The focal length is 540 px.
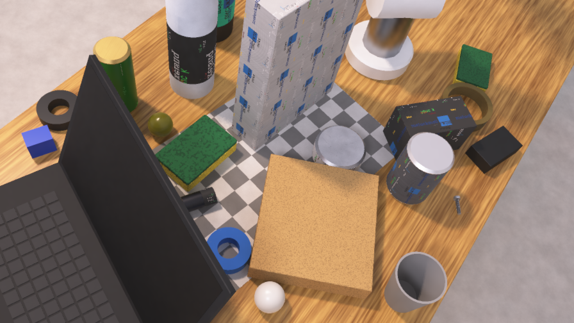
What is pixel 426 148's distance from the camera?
2.653 feet

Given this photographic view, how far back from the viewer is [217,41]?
99.4 cm

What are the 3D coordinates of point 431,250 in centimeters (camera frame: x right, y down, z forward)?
(22.6, 13.9, 84.7)

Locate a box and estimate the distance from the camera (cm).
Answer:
(430,119), 88.3 cm

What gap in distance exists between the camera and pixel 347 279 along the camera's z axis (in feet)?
2.492

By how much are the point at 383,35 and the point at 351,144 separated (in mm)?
214

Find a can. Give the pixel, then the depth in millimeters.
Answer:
(339, 148), 875 millimeters

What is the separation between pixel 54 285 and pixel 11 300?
54 mm

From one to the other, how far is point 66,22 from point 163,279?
1586 mm

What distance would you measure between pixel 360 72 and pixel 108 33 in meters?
1.257

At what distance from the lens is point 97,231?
0.759m

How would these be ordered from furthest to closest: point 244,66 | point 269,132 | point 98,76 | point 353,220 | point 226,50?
point 226,50
point 269,132
point 353,220
point 244,66
point 98,76

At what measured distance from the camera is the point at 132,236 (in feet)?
2.237

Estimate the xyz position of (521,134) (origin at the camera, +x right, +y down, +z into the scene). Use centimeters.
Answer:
(43.2, -5.0, 99.5)

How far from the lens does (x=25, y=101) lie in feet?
5.750

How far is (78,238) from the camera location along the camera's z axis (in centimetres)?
76.0

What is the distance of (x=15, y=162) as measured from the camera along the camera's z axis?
81.7cm

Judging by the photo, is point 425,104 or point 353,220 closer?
point 353,220

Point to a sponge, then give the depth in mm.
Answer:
[473,66], 1031 mm

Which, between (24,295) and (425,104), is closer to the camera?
(24,295)
